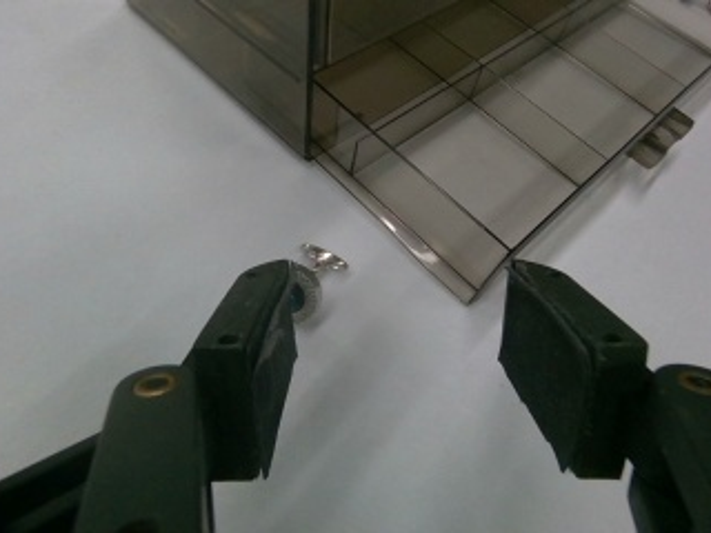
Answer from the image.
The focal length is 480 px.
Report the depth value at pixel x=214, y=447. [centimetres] About 7.2 cm.
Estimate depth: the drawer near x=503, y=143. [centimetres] Approximately 20.4 cm.
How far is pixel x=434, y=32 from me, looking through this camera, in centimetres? Maybe 23.6 cm.
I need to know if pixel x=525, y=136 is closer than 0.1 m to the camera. no
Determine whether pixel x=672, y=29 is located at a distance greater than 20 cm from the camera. yes
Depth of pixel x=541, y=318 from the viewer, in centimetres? 8.2 cm, roughly.
